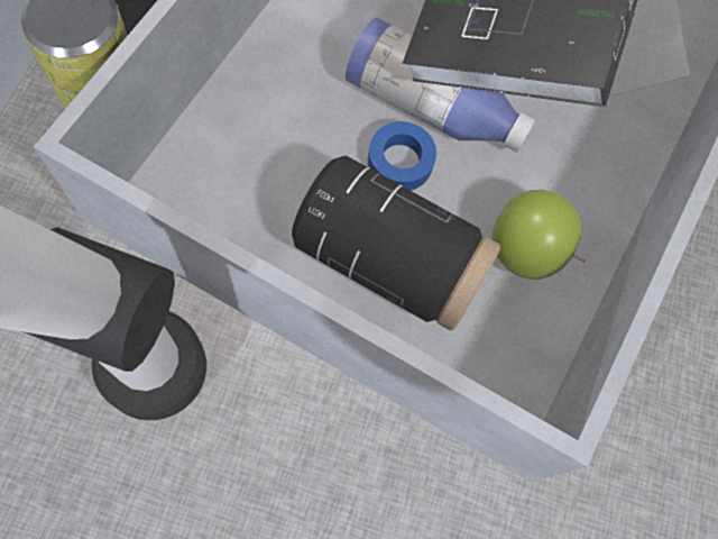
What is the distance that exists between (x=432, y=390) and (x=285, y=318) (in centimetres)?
11.6

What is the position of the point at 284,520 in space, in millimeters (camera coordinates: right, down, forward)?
(-53, 178, 536)

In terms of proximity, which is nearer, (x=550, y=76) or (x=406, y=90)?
(x=550, y=76)

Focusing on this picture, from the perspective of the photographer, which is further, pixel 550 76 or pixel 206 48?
pixel 206 48

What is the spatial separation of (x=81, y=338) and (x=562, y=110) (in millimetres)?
463

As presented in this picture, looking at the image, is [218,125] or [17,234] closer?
[17,234]

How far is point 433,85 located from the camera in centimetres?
60.1

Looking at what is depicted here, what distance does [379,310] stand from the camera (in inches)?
23.25

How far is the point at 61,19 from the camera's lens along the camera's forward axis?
522 millimetres

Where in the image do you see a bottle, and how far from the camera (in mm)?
[427, 100], 606 mm

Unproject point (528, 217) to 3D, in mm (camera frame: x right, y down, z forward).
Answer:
(125, -38, 553)

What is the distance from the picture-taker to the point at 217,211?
61.0cm

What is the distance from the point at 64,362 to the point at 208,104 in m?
0.242

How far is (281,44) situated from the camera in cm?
66.8

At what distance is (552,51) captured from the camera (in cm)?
51.3

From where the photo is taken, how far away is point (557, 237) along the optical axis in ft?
1.804

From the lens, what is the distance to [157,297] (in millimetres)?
400

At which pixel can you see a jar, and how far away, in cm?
(393,241), 52.7 cm

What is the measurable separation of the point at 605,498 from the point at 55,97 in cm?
54.6
